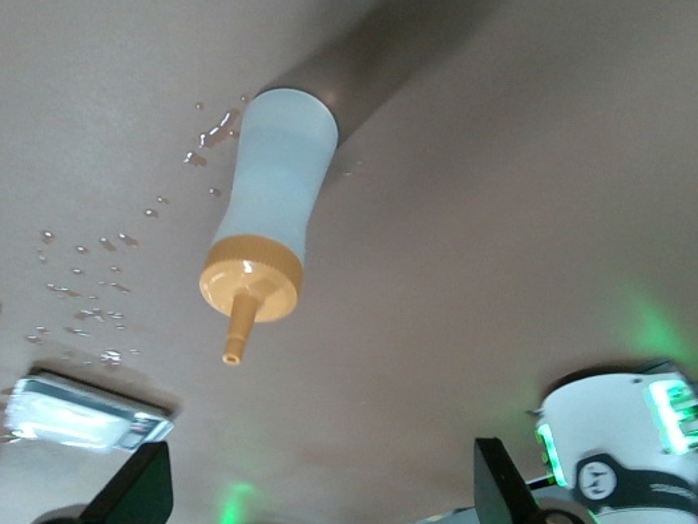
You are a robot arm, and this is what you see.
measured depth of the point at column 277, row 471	90.3 centimeters.
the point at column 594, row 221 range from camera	42.7 centimeters.
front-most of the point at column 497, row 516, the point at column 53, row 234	The point at column 497, row 516.
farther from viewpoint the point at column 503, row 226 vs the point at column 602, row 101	The point at column 503, row 226.
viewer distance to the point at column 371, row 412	71.0 centimeters.
